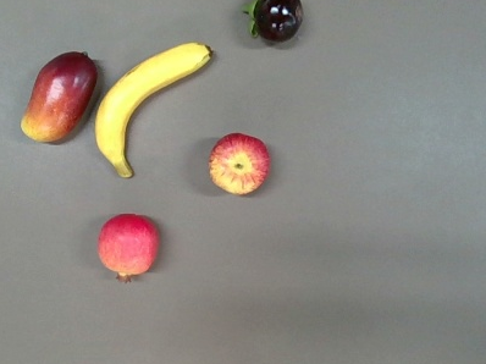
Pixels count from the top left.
the apple seen at (239, 165) to the curved yellow banana seen at (138, 97) straight line	6.0 in
the red-yellow mango len	4.6 in
the pomegranate z distance from camera	22.8 in
